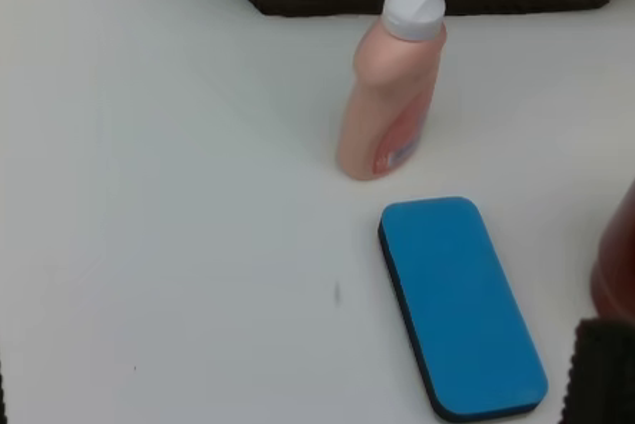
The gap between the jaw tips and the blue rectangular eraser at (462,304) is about 31.1 cm.
